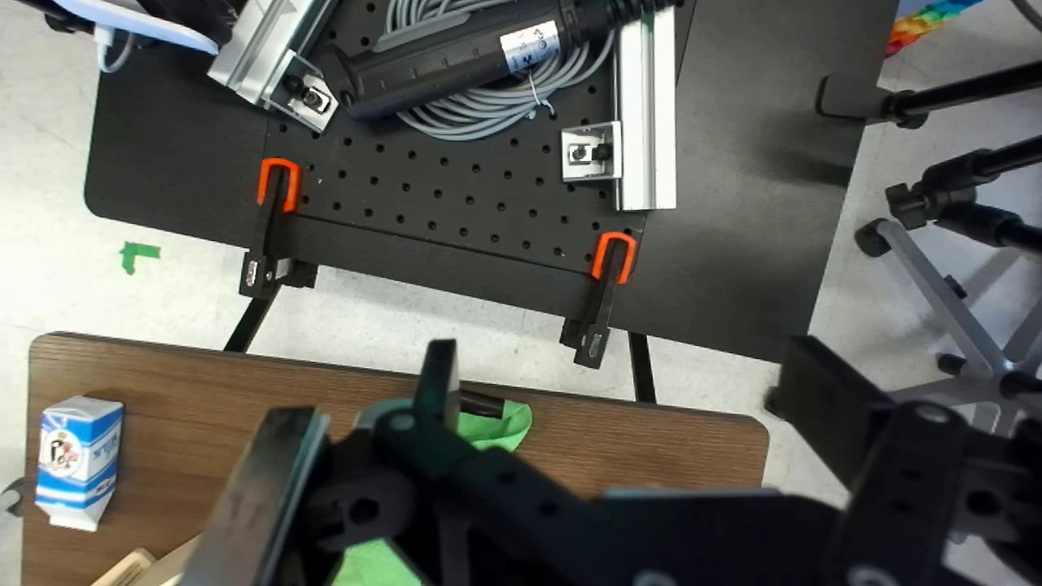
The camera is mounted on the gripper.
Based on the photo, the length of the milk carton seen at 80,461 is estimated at 104 millimetres.
